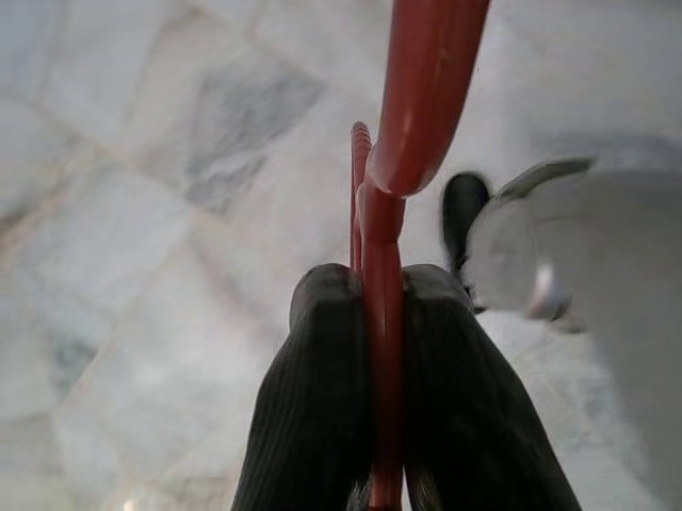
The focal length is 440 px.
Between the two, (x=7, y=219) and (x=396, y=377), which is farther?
(x=7, y=219)

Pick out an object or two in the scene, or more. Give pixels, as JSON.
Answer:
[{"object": "red plastic hanger", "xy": [410, 96]}]

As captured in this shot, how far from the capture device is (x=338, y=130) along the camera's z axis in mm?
614

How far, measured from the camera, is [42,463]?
0.767 m

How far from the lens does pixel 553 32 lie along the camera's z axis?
0.562 metres

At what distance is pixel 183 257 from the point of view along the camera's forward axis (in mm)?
670

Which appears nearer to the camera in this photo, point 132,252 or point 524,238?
point 524,238

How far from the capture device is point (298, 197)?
63.3cm

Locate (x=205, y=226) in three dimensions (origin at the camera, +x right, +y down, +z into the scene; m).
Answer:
(-0.214, -0.045, 0.659)

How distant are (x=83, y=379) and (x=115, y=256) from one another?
0.740 ft

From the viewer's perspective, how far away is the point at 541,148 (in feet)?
1.941

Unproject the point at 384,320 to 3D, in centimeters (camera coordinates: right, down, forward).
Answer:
(0.6, 1.1, 7.2)

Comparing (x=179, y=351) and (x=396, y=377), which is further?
(x=179, y=351)

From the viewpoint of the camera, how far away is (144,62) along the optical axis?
25.22 inches

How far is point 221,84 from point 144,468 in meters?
0.639

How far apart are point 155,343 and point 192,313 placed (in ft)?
0.278

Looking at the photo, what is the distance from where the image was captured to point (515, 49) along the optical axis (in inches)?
22.58

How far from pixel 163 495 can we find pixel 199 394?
0.199 metres
